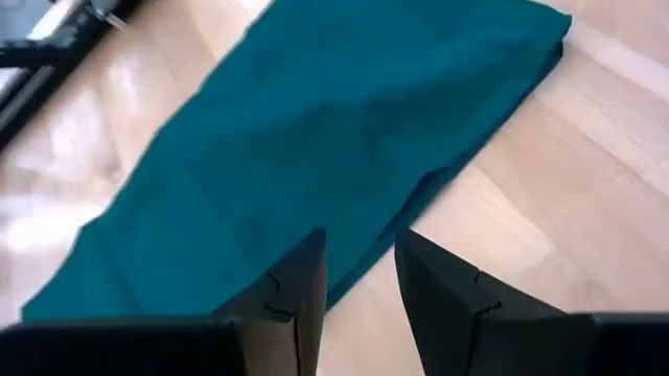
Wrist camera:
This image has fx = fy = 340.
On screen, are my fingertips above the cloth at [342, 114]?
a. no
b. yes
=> a
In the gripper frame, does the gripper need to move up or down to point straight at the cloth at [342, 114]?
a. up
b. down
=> a
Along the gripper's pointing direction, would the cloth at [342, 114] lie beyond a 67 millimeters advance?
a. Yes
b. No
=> a
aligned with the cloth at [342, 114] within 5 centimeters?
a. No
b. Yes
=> b
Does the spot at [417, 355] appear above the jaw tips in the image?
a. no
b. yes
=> a
